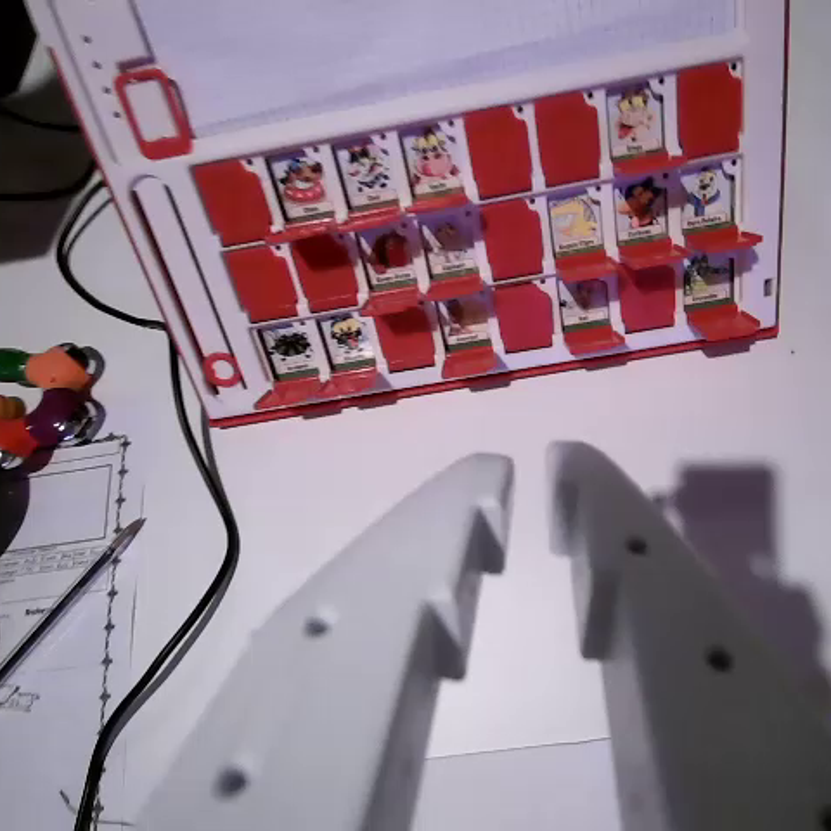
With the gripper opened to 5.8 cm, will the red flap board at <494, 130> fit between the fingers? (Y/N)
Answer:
Y
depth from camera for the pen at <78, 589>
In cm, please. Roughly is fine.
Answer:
It's about 32 cm away.
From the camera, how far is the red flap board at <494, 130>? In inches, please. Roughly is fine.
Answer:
11 in, roughly.
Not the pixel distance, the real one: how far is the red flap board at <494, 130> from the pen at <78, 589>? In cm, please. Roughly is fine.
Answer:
Just about 31 cm.
